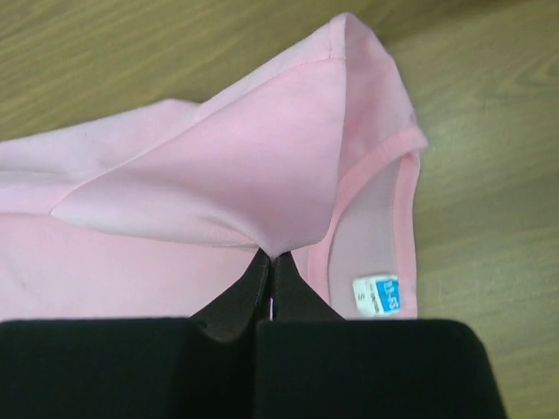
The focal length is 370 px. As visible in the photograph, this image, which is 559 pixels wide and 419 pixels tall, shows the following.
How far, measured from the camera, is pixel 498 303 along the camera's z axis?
0.222m

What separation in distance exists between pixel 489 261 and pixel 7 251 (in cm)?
36.7

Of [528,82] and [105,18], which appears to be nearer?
[528,82]

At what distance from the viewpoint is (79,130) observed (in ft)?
0.918

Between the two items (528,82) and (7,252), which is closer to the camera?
(528,82)

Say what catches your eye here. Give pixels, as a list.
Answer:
- shirt (268, 190)

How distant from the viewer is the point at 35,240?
30.2 cm

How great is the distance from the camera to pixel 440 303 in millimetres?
230

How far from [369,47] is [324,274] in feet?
0.476

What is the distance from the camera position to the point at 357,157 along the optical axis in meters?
0.224

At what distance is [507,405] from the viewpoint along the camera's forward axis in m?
0.225

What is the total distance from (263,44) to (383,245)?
154mm

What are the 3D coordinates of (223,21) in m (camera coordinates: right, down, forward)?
(-0.038, -0.128, 0.249)

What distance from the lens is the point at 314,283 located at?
0.809 ft

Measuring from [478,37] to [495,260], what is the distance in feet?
0.439

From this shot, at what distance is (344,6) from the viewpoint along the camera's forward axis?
0.229 metres

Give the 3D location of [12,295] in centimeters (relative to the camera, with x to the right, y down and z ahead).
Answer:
(-22.4, 7.2, 31.3)

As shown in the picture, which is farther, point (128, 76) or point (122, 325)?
point (128, 76)
